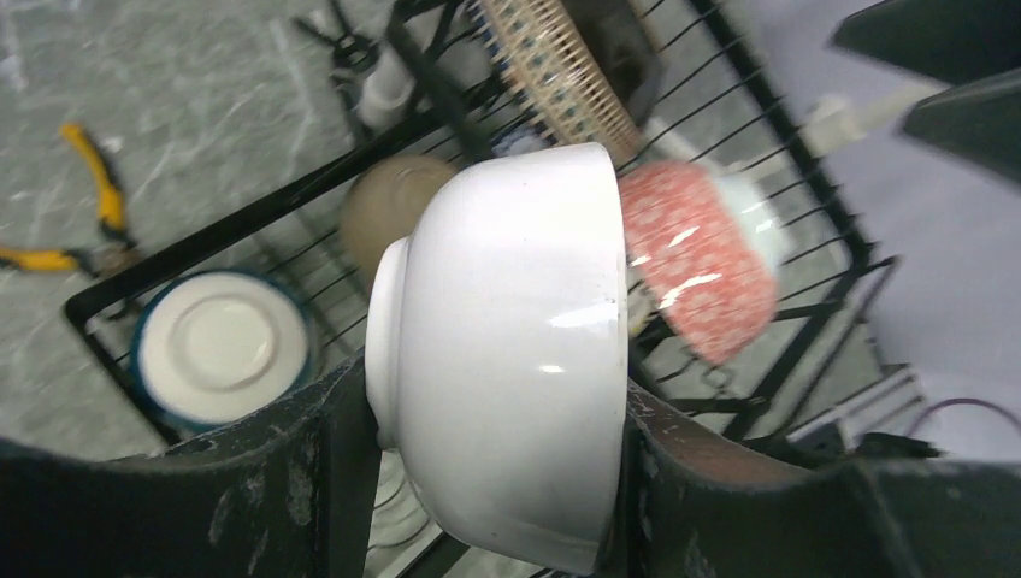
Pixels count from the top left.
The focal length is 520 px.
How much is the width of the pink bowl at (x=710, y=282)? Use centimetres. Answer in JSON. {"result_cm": 4.7}
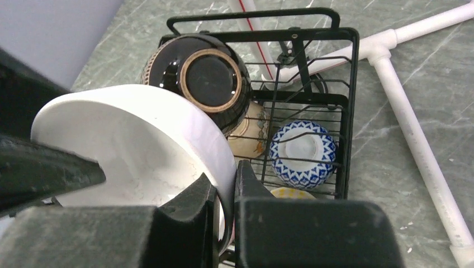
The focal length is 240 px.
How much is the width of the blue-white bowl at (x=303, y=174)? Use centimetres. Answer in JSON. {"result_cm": 10.2}
